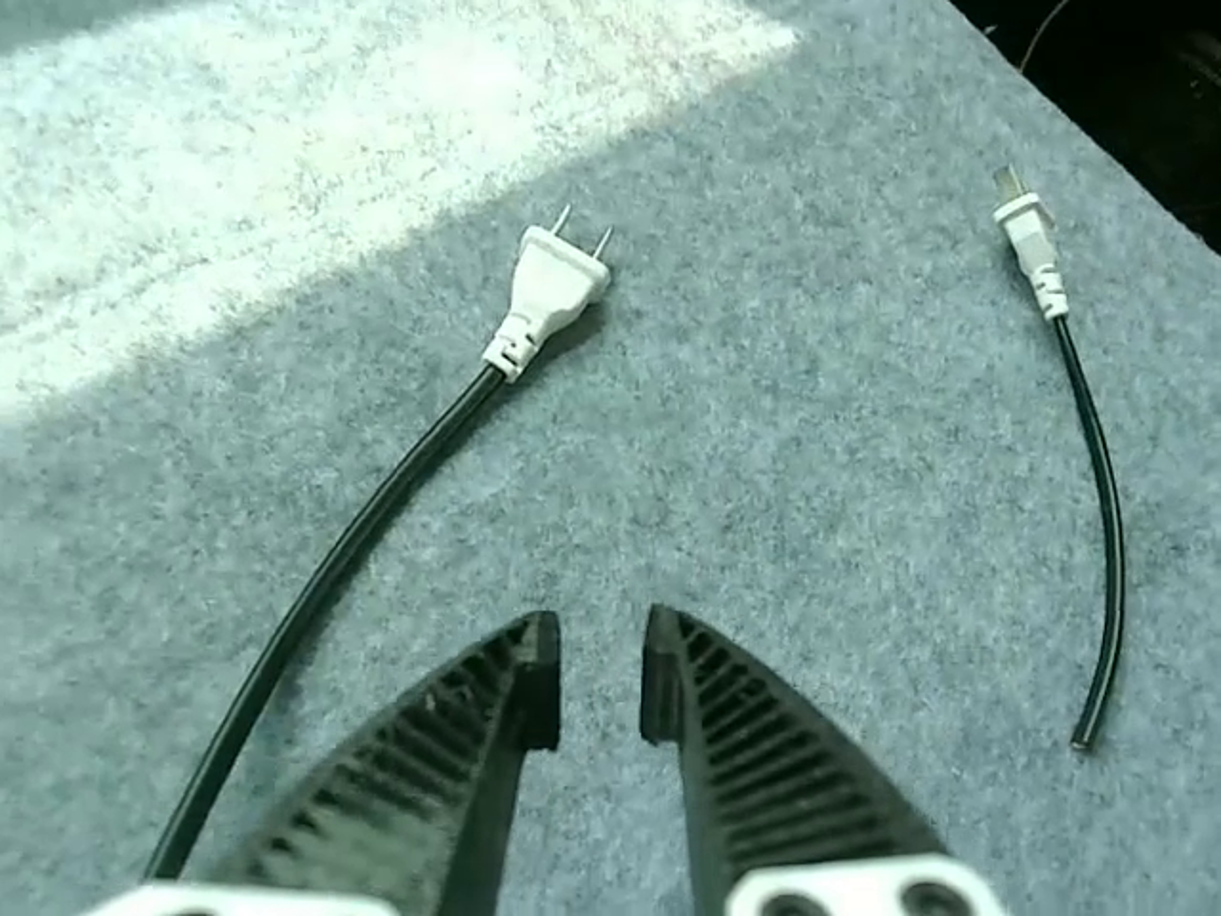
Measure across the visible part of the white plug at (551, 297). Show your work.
Actual span ≈ 1.9 cm
Edges: (512, 284), (585, 308)
Apparent span = √((585 − 512)² + (308 − 284)²) = 77 px
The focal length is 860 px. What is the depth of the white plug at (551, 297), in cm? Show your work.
Distance = focal length × actual span ÷ apparent span = 860 × 1.9 ÷ 77 = 21.2 cm
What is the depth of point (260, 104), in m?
0.228
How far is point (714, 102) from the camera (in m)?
0.283
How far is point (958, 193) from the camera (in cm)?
30.1
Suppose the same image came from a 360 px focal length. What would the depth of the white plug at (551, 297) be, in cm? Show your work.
Distance = focal length × actual span ÷ apparent span = 360 × 1.9 ÷ 77 = 8.9 cm
